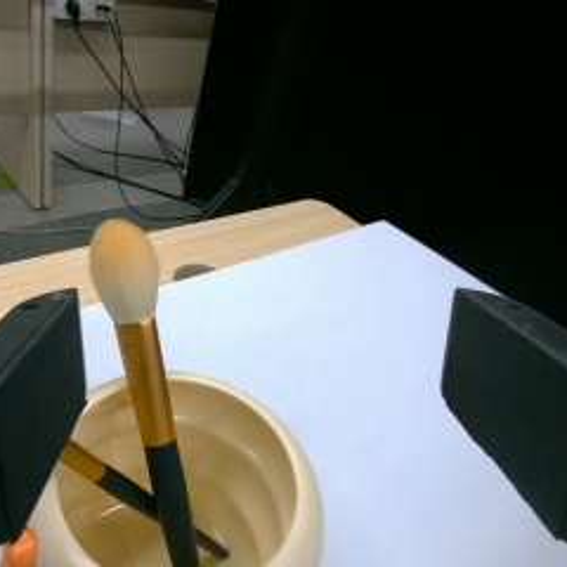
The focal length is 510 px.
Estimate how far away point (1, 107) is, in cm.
139.5
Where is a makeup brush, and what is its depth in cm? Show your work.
Pixel: (121, 253)
Opposite edges: (117, 218), (159, 520)
Span in the image = √((159 − 117)² + (520 − 218)²) = 305 px
Actual span ≈ 10.8 cm
Depth = focal length × actual span ÷ span in the image = 510 × 10.8 ÷ 305 = 18.1 cm
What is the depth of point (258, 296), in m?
0.420
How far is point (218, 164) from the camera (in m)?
1.477
